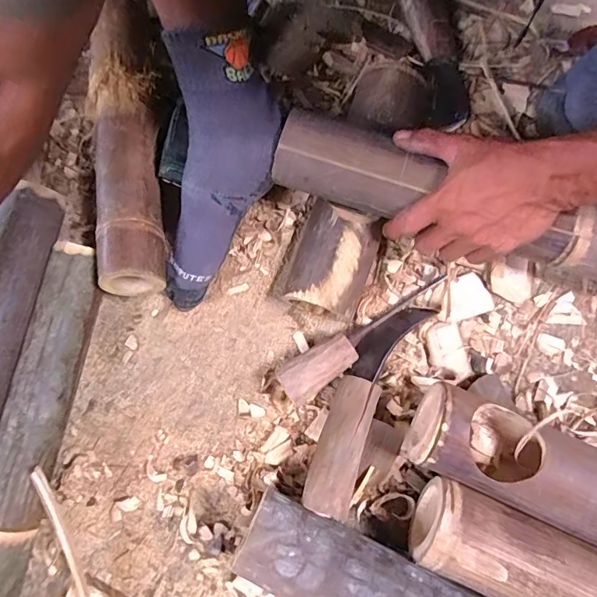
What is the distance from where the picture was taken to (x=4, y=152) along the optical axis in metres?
0.321

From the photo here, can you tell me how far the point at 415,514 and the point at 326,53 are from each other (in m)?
0.512

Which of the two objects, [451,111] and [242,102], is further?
[451,111]

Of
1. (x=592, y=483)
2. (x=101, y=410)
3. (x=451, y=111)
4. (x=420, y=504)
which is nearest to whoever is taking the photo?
(x=592, y=483)

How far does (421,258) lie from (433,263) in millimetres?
14

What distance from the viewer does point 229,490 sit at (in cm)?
45.2

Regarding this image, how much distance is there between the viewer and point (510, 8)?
558 mm

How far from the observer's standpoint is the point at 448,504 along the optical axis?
382 millimetres

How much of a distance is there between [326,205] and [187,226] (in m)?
0.142

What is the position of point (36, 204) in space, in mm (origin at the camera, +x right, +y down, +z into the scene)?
(-264, -95, 452)

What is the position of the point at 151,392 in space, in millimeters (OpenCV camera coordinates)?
(-156, 101, 478)

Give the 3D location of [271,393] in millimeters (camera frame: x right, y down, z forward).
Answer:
(-28, 100, 473)

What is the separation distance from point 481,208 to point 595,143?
9.2cm

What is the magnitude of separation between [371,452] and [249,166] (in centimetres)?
30.7

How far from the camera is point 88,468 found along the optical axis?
1.514ft

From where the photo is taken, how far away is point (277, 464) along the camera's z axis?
45.3 cm

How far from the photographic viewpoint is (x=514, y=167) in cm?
37.9

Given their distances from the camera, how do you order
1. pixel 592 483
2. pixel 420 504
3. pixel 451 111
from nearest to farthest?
pixel 592 483, pixel 420 504, pixel 451 111

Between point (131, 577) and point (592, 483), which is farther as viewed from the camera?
point (131, 577)

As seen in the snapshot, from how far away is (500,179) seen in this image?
15.09 inches

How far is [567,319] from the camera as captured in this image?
478 mm

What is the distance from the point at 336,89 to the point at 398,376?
34.3 centimetres

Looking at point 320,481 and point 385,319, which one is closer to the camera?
point 320,481
